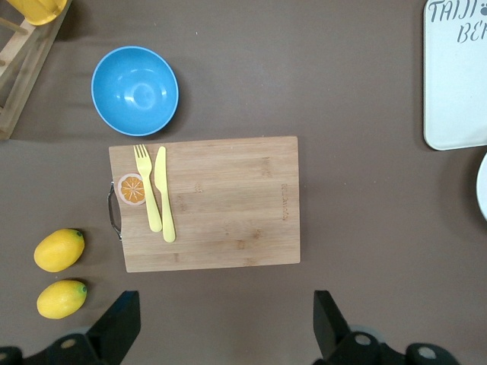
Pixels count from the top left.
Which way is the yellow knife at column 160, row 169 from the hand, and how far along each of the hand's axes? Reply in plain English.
The TCP reaches the yellow knife after a tool-frame translation of 13.9 centimetres left, 6.0 centimetres up and 35.5 centimetres forward.
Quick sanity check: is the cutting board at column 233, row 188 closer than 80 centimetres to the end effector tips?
yes
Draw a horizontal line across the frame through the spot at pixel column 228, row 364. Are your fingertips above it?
Yes.
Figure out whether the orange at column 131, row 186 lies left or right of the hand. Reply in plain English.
Relative to the gripper, the orange at column 131, row 186 is on the left.
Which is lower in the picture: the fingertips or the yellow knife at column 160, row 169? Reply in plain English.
The fingertips are lower in the picture.
